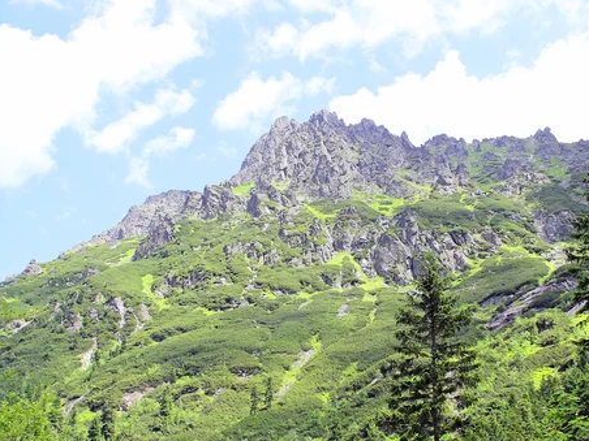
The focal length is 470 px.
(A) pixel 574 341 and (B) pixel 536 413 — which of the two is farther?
(B) pixel 536 413

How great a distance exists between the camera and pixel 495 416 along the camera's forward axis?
68289 millimetres

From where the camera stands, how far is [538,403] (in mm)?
72544

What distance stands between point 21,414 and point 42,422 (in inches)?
61.1

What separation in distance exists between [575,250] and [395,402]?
40.5 feet

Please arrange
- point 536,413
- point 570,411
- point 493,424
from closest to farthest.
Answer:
point 570,411 → point 493,424 → point 536,413

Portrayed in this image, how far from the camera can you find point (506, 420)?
6853 centimetres

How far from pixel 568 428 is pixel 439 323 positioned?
7384mm

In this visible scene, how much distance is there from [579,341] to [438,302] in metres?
6.85

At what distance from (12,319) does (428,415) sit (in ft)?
60.0

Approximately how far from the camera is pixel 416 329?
24265 millimetres

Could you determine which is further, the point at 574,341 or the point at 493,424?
the point at 493,424

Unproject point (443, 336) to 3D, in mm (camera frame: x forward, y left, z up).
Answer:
(23883, -7888, -6114)

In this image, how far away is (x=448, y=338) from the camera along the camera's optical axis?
24729 mm

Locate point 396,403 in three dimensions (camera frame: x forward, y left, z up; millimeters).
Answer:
(23329, -5274, -9415)

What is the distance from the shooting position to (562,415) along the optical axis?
20.4 metres

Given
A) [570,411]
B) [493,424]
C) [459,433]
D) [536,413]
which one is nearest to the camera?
[570,411]

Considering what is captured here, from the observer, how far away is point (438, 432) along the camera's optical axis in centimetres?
2229

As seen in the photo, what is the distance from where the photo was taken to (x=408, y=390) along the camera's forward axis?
2376 cm

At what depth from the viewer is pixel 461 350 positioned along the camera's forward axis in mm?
23194

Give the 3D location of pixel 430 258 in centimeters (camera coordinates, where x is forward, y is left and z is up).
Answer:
(2554, -767, -213)

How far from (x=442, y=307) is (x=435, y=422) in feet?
18.7
